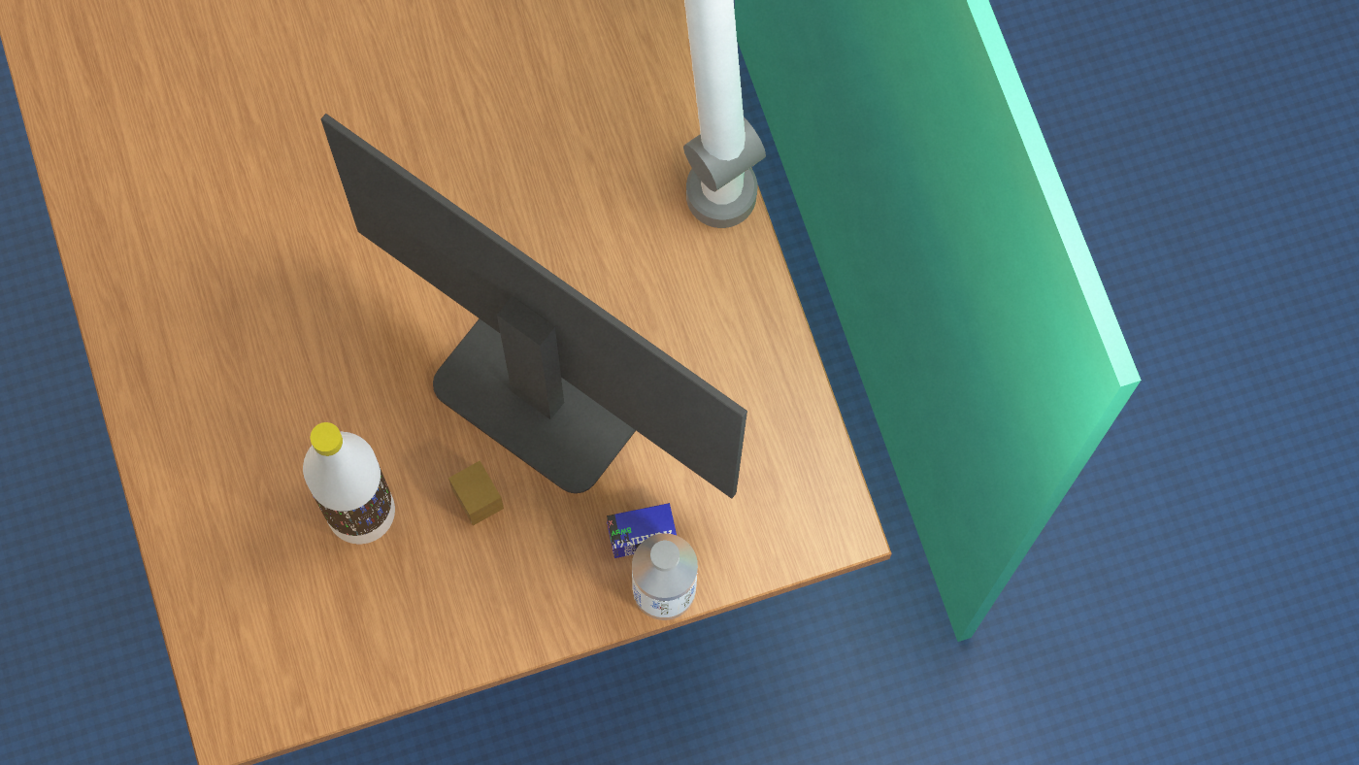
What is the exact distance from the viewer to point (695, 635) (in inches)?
133.37

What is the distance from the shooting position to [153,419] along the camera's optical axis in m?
2.70

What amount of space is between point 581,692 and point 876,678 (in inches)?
16.15

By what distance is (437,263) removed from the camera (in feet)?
8.36

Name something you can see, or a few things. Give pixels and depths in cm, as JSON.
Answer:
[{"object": "box", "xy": [638, 527], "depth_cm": 262.1}, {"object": "bottle", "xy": [664, 576], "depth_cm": 250.8}]

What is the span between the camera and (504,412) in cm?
269.8

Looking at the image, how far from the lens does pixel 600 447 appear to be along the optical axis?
268.8 centimetres

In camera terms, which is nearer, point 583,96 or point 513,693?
point 583,96

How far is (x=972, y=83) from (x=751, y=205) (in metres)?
0.42

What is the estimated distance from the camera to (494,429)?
269.2 centimetres

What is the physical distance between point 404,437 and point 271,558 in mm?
198

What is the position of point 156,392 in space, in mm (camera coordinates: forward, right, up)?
(2711, -586, -11)

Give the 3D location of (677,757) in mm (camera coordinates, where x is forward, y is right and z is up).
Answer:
(3337, -3, -518)

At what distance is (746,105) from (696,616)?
1.19 m

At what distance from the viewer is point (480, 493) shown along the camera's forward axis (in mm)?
2628

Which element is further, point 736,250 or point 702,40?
point 736,250

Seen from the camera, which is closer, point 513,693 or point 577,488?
point 577,488

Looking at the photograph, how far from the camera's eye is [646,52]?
9.312 feet
